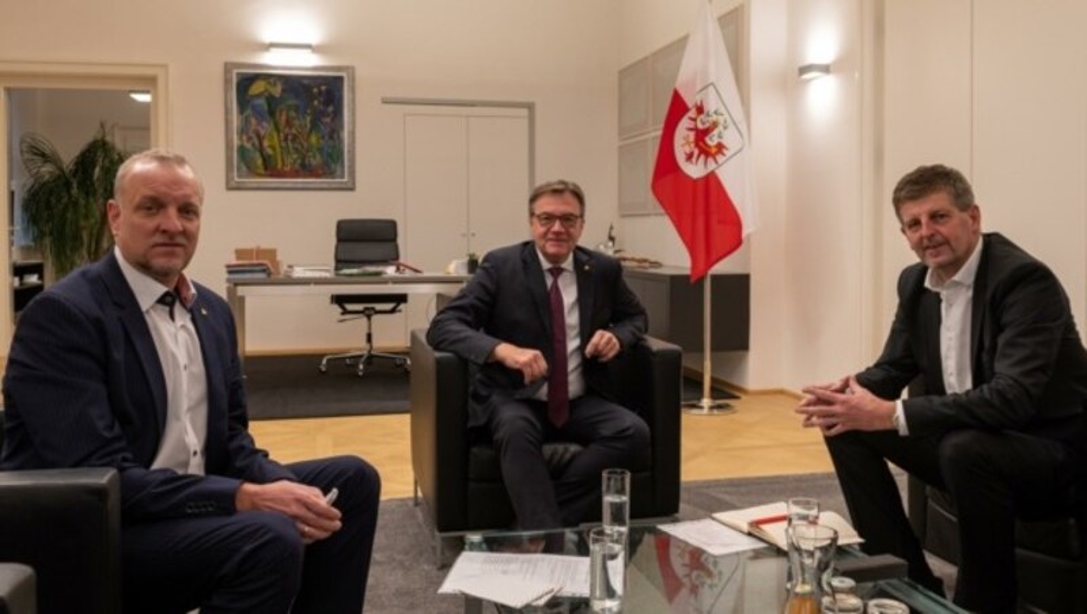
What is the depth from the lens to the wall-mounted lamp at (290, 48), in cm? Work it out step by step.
Edge pixels: (266, 46), (314, 48)
Real size across the view ≈ 37.7 cm
Size in the image = √((314 − 266)² + (48 − 46)²) = 48 px
Focal length ≈ 1000 px
Distance from the camera = focal length × real size / size in the image = 1000 × 37.7 / 48 = 785.4 cm
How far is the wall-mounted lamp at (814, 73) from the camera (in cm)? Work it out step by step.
Edge pixels: (797, 74), (831, 67)
Real size across the view ≈ 18.8 cm
Size in the image = √((831 − 797)² + (74 − 67)²) = 35 px
Distance from the camera = focal length × real size / size in the image = 1000 × 18.8 / 35 = 537.1 cm
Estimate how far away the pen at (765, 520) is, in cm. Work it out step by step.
Edge pixels: (748, 524), (788, 515)
Real size across the view ≈ 9.1 cm
Size in the image = √((788 − 748)² + (524 − 515)²) = 41 px
Distance from the camera = focal length × real size / size in the image = 1000 × 9.1 / 41 = 222.0 cm
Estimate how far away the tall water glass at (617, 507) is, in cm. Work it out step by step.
Edge pixels: (619, 468), (619, 536)
Real size across the view ≈ 14.0 cm
Size in the image = 536 − 468 = 68 px
Distance from the camera = focal length × real size / size in the image = 1000 × 14.0 / 68 = 205.9 cm
